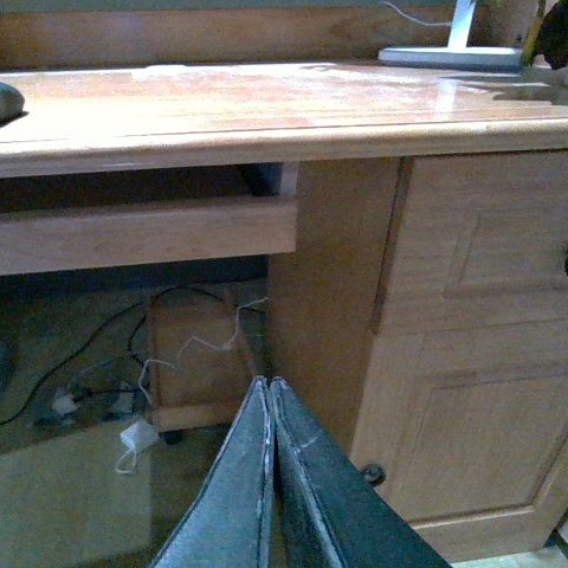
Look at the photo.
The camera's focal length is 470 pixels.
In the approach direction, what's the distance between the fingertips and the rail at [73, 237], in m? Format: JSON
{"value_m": 0.266}
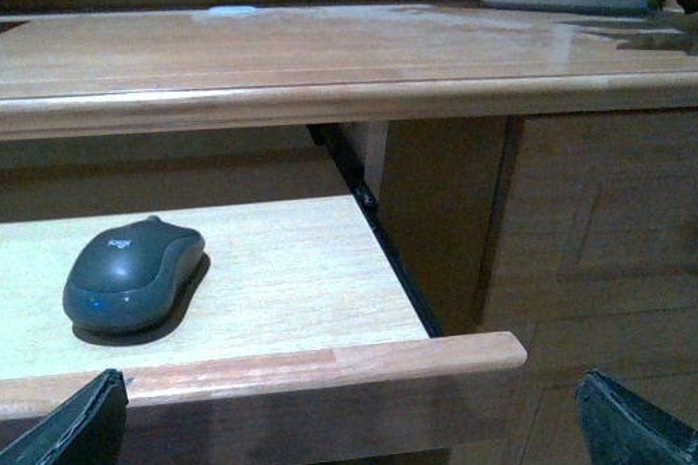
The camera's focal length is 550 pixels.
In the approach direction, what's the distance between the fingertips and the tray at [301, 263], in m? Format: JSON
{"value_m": 0.205}
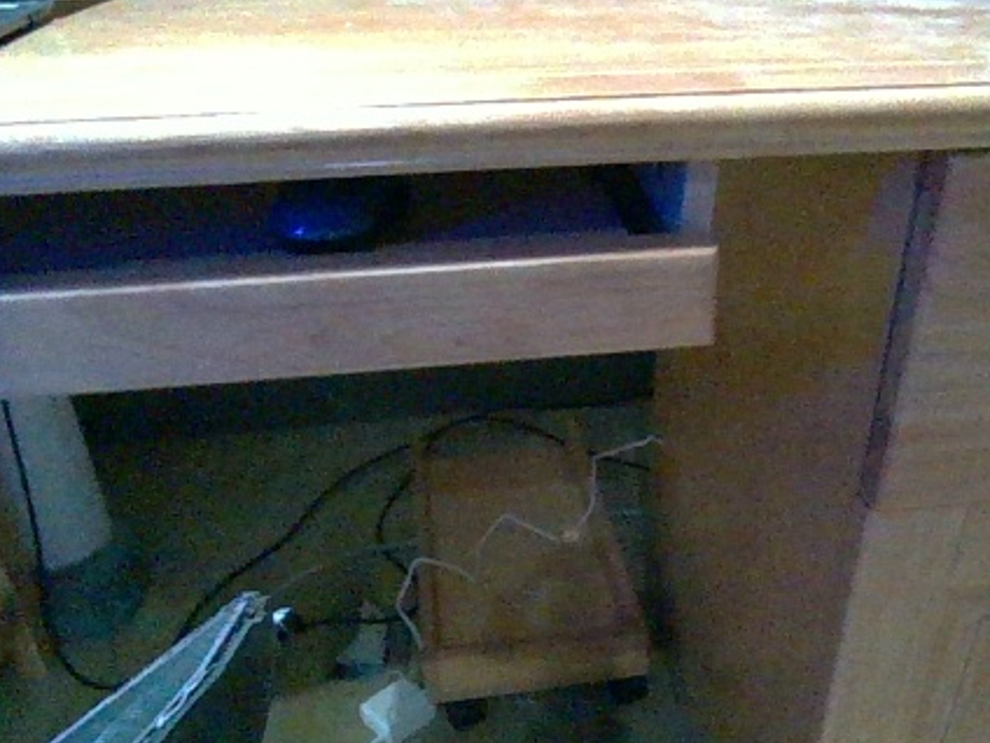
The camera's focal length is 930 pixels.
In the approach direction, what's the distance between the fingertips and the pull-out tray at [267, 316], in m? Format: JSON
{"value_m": 0.265}
